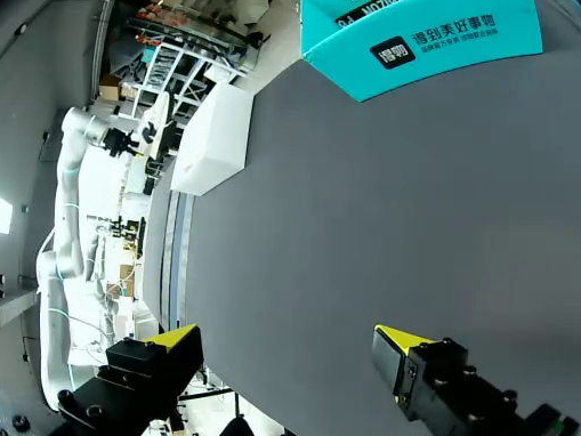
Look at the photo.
1. Kindly provide the distance between the table near (363, 214) and point (215, 409). I need it in meters.
3.22 m
2. When you look at this picture and think about how far things are from the camera, which would you say is nearer, the table near (363, 214) or point (412, 225)?
Point (412, 225)
3. What depth does the camera see point (129, 187) at? I need it in meters.
3.72 m
4. How far is point (416, 153) from where the picture was taken? I need it in meters.
0.32 m
5. Measured from the camera, is point (132, 203) farther than point (215, 409)?
Yes
6. Need the closer of point (408, 234) and point (138, 256) to the camera.
Point (408, 234)
7. what's the real distance point (412, 225) to point (138, 256)
I need it in meters.
4.15 m
